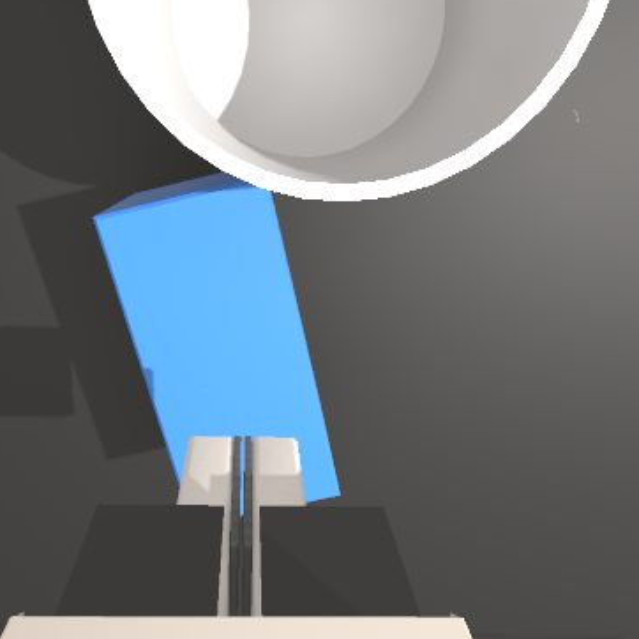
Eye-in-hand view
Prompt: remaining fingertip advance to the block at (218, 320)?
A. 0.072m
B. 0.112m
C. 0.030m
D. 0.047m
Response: D.

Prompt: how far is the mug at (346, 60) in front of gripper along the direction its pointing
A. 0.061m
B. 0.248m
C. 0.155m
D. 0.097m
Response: D.

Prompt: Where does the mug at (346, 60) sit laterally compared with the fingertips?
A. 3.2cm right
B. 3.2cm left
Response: A.

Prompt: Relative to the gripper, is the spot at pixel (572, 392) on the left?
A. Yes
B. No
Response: B.

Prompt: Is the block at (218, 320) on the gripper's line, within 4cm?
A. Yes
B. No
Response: A.

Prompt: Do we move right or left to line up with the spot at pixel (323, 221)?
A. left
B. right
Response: B.

